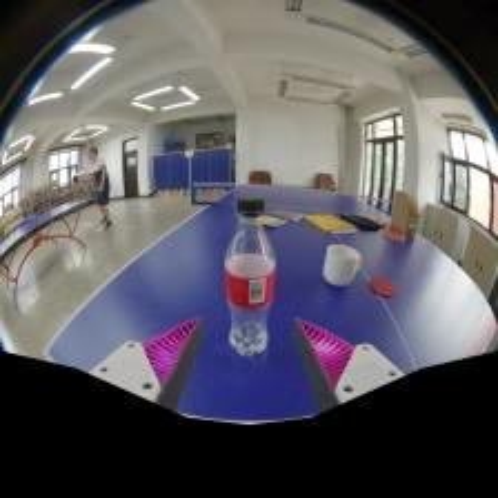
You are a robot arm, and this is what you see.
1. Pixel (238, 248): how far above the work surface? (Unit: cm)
Its height is 19.4 centimeters.
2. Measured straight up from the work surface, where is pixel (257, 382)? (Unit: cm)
It's 0.0 centimeters up.
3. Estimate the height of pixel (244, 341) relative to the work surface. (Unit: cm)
It's 4.0 centimeters up.
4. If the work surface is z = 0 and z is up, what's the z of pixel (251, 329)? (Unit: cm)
It's 6.9 centimeters up.
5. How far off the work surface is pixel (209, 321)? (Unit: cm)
Its height is 0.0 centimeters.
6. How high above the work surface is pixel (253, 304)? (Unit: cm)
It's 12.7 centimeters up.
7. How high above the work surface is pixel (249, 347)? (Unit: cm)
Its height is 2.9 centimeters.
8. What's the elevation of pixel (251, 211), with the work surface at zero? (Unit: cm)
Its height is 23.6 centimeters.
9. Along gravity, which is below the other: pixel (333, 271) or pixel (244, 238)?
Pixel (333, 271) is lower.
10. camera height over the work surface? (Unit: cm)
It's 28.4 centimeters up.
